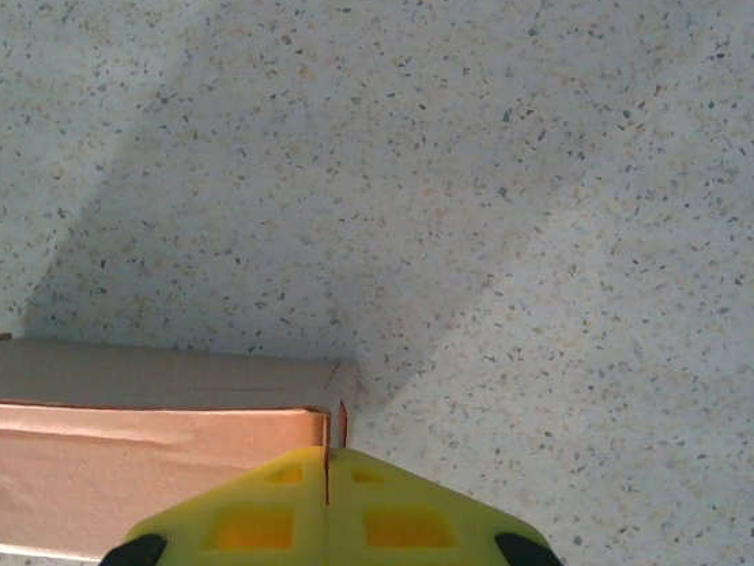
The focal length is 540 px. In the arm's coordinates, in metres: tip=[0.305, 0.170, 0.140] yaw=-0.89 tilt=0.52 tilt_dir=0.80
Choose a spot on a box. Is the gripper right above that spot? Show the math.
Box: pixel (86, 451)
Where the gripper would land: (346, 387)
Offset right in the picture ≈ -0.056 m
Offset up in the picture ≈ -0.002 m
Picture right, in the arm's axes = (cos(yaw), sin(yaw)) = (cos(-0.89), sin(-0.89)) = (0.629, -0.777)
Picture up, in the arm's axes = (-sin(yaw), cos(yaw)) = (0.777, 0.629)
Move = offset right × picture right + offset up × picture up = -0.056 × (0.629, -0.777) + (-0.002) × (0.777, 0.629) = (-0.037, 0.042) m
Target = tip + move = (0.305, 0.170) + (-0.037, 0.042) = (0.268, 0.212) m
Distance to move = √((-0.037)² + 0.042²) = 0.056 m
Lined up (within 0.02 m)? 0.056 ≥ 0.02, so no
